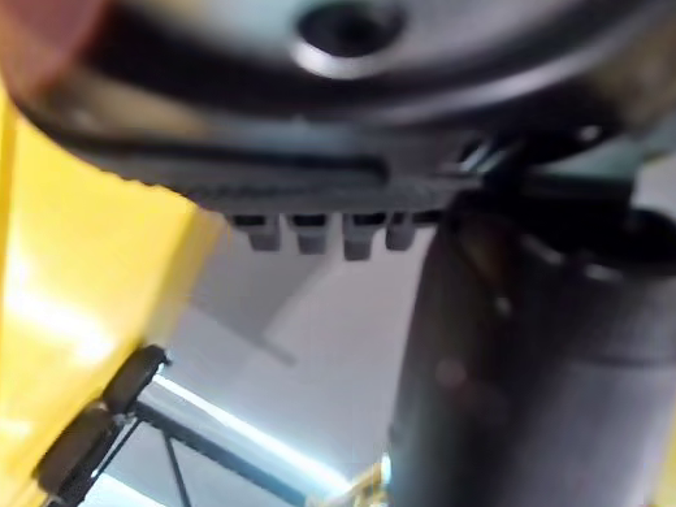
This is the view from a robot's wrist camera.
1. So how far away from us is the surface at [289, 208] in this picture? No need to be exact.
76 mm
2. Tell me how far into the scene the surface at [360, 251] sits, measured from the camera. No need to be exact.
120 mm
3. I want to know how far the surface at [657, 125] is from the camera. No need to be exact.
52 mm
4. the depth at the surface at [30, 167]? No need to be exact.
168 mm
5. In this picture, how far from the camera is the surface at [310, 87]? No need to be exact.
47 mm
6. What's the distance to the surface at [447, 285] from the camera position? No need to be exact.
58 mm
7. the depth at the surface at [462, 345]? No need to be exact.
55 mm
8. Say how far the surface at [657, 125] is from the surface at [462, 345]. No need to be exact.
36 mm
